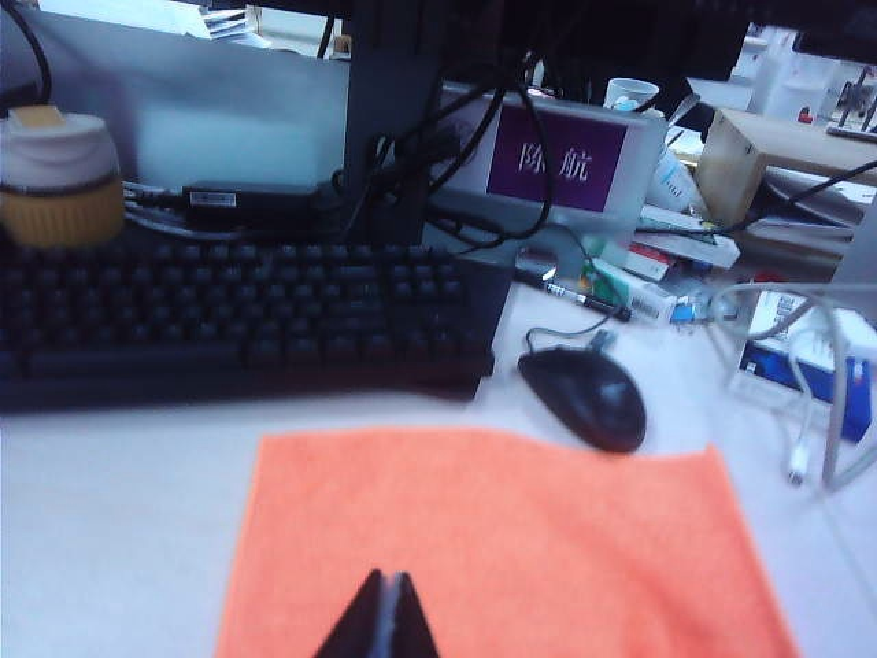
Input: Where along the depth axis is the keyboard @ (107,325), counting from the camera (cm)? Format: JSON
Output: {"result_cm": 38.7}
Input: How far away is the orange rag from the hand's fingertips (cm)? Format: JSON
Output: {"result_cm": 26.5}
Input: For alignment with the keyboard, what lateral step should the arm take (cm)? Format: JSON Use signs: + is right.
Output: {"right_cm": -20.5}
